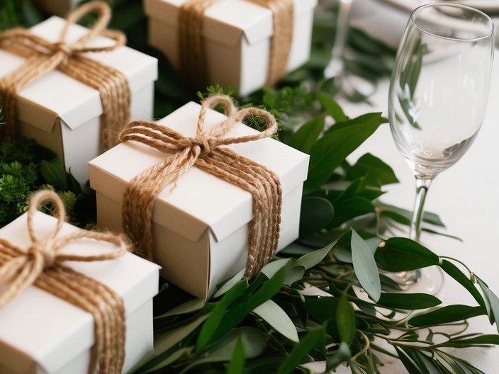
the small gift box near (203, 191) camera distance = 56.0 cm
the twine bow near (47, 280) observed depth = 52.0 cm
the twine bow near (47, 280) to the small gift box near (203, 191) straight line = 7.9 cm
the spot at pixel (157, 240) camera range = 57.1 cm
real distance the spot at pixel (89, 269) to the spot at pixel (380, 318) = 13.3 cm
